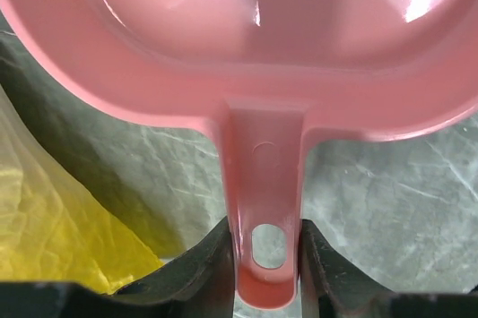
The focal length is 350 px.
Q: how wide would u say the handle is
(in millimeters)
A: Measured across, the handle comes to 24 millimeters.
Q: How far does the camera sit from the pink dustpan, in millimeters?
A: The pink dustpan lies at roughly 115 millimeters from the camera.
